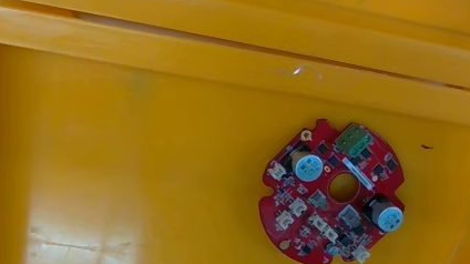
For the round red circuit board at <300, 213>, the width is 9.1cm.
The picture puts the round red circuit board at <300, 213> at a depth of 26.0cm.
